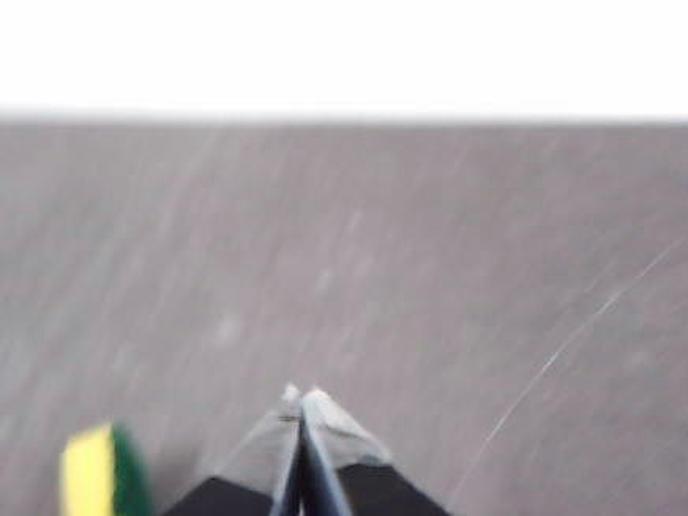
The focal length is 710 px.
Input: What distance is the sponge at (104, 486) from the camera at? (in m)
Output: Around 0.324 m.
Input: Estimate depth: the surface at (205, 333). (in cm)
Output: Around 50.4 cm.
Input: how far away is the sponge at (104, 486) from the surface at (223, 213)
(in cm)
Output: Around 34.2 cm.
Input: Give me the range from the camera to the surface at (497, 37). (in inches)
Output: Around 27.9 in.
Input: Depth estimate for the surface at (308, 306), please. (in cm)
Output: Around 52.7 cm.
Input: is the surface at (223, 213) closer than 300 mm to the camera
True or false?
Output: False.
